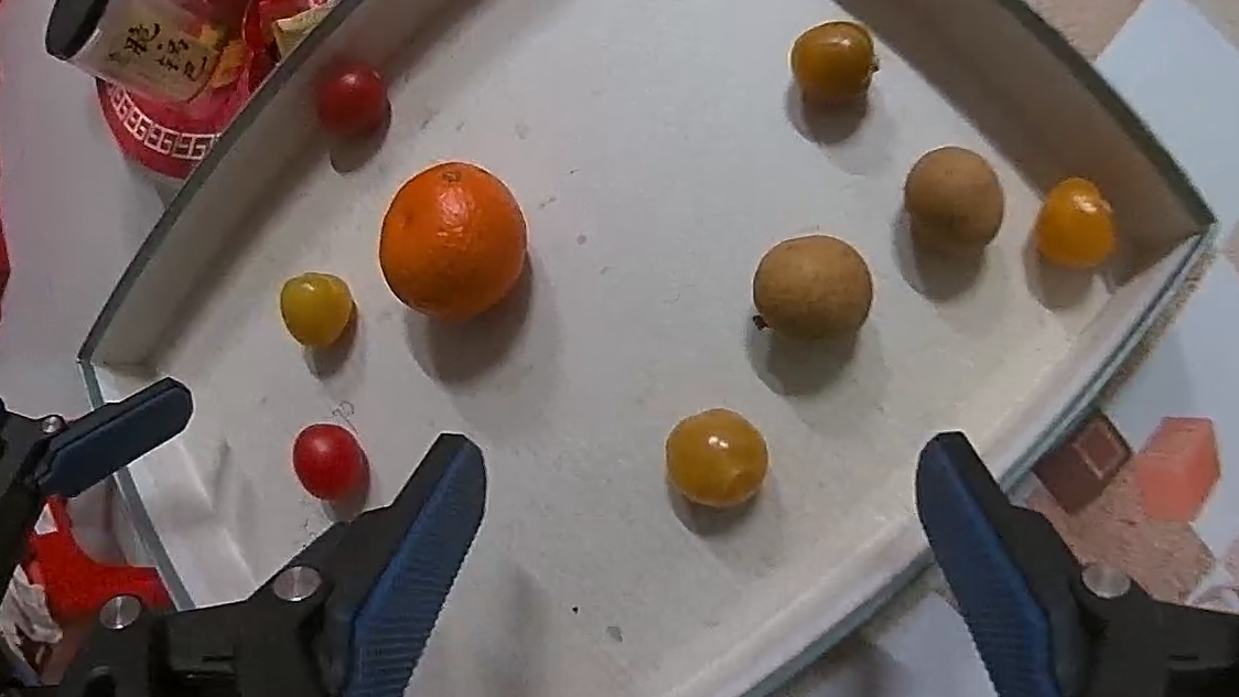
(1) Gust hitting the brown fruit at (810, 283) on its centre-facing side: would it move right or left in the photo?
Solution: right
(2) Would pulling the brown fruit at (810, 283) to the right bring it closer to the centre of the photo?
Solution: no
